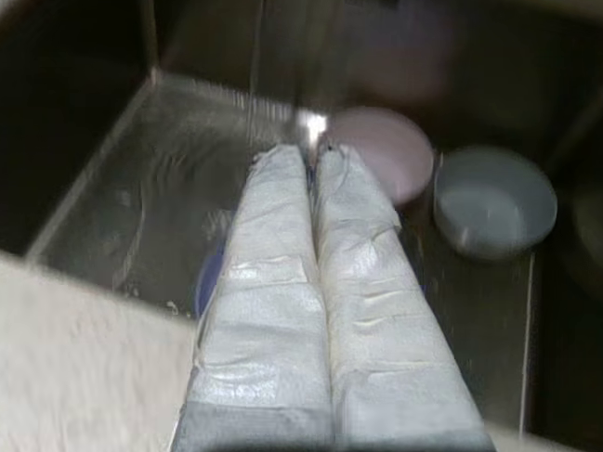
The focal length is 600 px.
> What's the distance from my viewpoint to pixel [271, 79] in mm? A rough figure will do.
676 millimeters
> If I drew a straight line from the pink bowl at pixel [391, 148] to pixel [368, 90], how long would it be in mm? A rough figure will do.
68 millimeters
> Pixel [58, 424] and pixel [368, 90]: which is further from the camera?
pixel [368, 90]
